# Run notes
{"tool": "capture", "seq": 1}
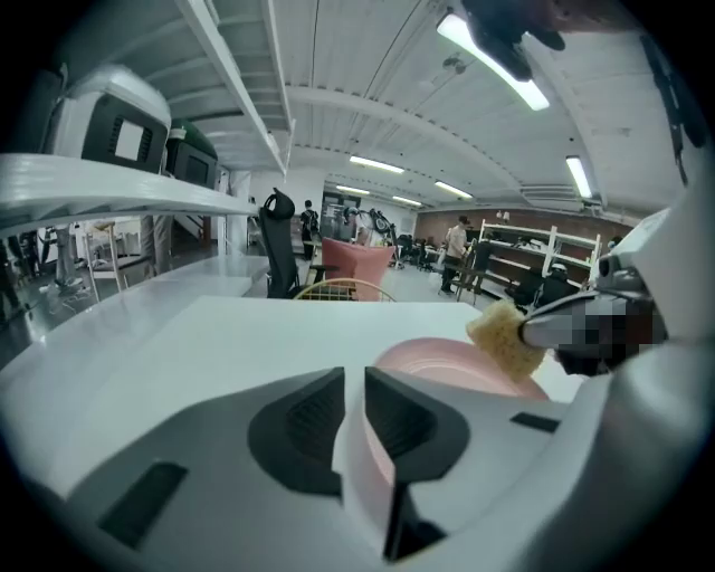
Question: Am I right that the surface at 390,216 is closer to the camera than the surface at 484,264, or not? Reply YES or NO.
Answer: NO.

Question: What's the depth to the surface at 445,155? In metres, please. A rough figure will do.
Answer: 2.7 m.

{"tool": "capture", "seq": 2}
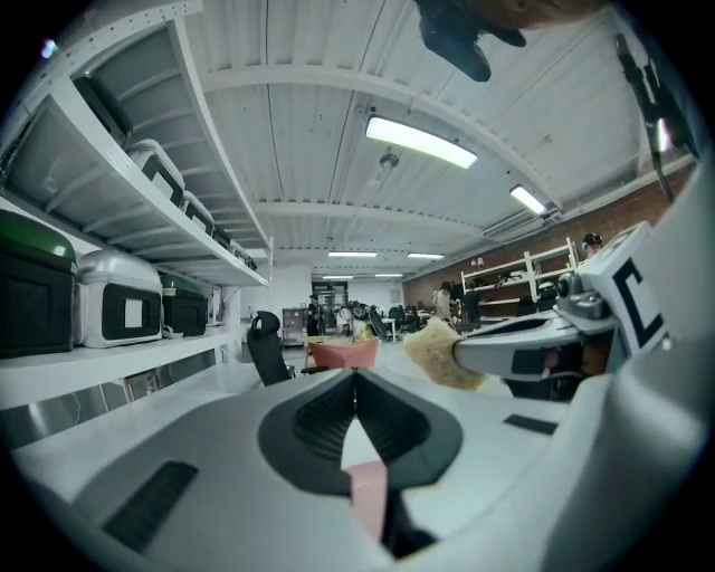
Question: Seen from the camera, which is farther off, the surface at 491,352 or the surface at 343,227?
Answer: The surface at 343,227.

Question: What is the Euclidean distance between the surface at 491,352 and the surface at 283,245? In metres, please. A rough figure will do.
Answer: 4.5 m.

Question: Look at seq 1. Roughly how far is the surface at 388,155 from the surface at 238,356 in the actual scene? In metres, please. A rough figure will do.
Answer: 4.4 m.

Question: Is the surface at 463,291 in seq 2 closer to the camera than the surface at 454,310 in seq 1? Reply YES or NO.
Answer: NO.

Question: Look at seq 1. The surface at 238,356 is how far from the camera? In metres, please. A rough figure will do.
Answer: 0.2 m.

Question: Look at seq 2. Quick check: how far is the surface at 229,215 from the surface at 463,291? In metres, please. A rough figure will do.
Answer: 5.4 m.

